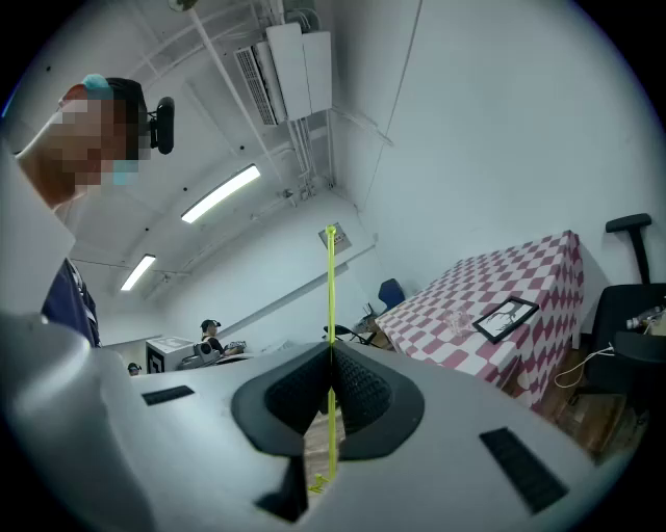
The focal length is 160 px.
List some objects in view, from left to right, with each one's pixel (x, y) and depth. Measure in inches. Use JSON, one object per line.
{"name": "fluorescent ceiling light", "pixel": [248, 175], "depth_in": 65.0}
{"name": "blue chair", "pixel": [390, 292], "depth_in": 94.0}
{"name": "clear plastic object", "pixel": [459, 322], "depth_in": 17.8}

